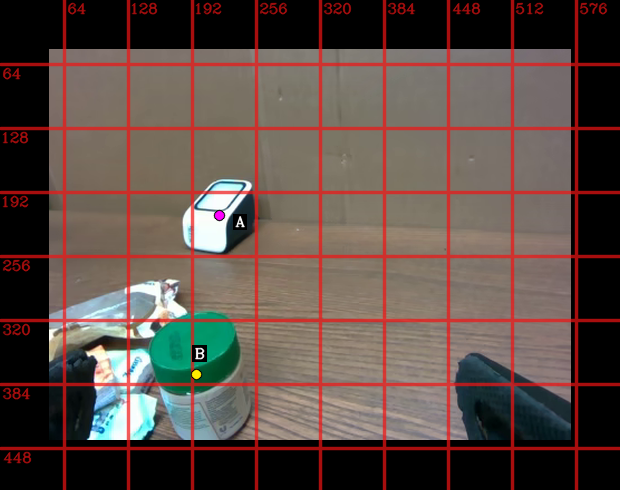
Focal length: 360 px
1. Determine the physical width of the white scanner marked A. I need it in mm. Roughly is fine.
approx. 128 millimeters
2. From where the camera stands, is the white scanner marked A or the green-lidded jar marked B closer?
the green-lidded jar
